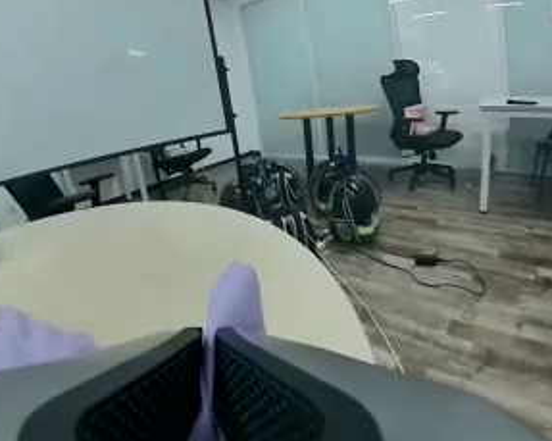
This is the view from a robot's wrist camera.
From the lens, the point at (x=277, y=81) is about 386 centimetres away.
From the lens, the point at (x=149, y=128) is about 106 centimetres away.
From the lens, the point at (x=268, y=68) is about 386 centimetres away.
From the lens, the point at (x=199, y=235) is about 49 centimetres away.
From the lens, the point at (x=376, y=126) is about 334 centimetres away.
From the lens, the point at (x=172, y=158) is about 289 centimetres away.
